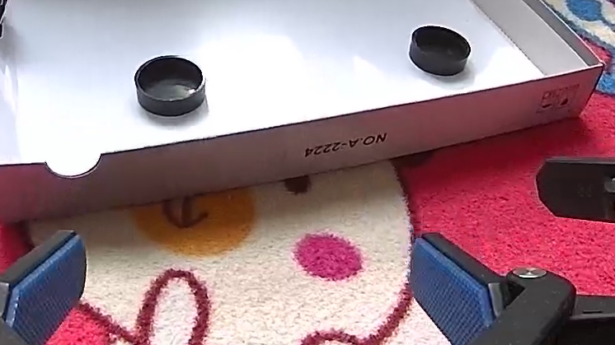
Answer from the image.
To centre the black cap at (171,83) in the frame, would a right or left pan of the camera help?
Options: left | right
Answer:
left
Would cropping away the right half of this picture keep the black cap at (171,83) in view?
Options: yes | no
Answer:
yes
